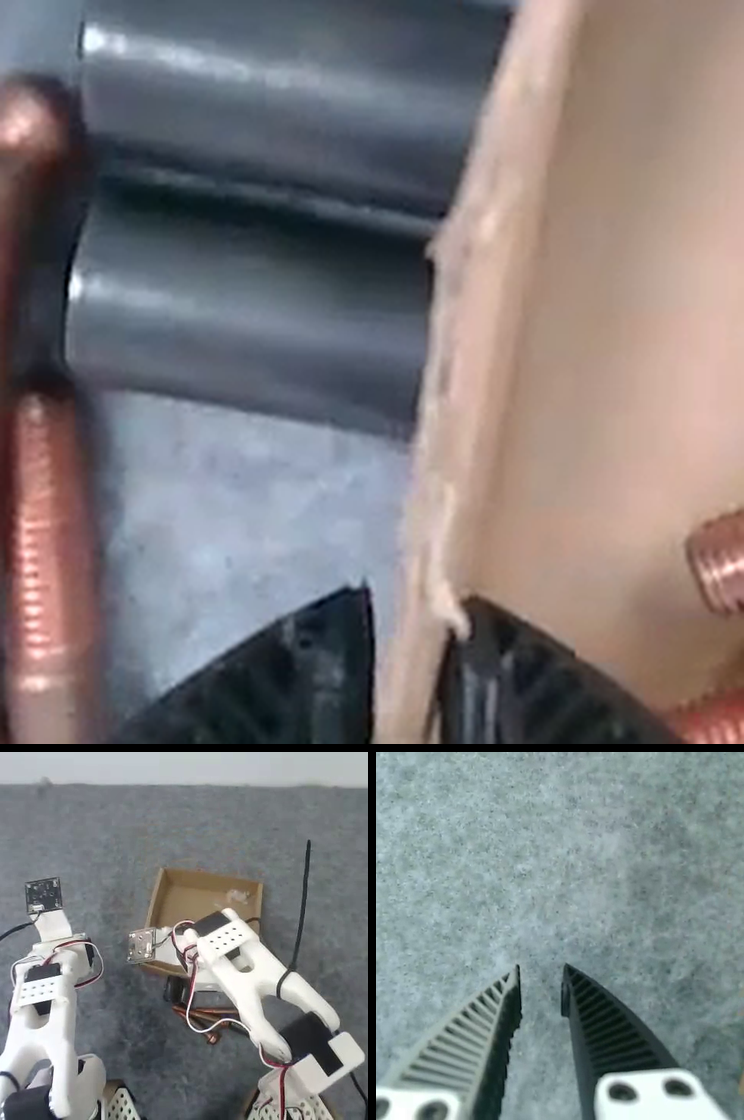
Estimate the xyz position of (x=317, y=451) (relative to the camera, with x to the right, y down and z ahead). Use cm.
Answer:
(-0.6, 0.8, 14.6)

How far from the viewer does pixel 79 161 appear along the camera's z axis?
0.134 meters

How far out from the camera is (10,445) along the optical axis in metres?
0.143

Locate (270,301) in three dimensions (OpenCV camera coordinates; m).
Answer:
(-0.009, -0.007, 0.133)

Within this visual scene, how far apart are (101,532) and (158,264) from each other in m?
0.033

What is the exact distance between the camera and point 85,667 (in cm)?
14.9

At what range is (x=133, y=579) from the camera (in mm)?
153

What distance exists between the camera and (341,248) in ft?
0.439

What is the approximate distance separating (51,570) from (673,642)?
0.064 m

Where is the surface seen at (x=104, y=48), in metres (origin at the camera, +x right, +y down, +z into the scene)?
(-0.023, -0.028, 0.123)

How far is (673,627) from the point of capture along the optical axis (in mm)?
143

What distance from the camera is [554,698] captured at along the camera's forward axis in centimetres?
11.1

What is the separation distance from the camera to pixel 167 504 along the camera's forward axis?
0.149 metres

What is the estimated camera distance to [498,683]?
0.367 feet
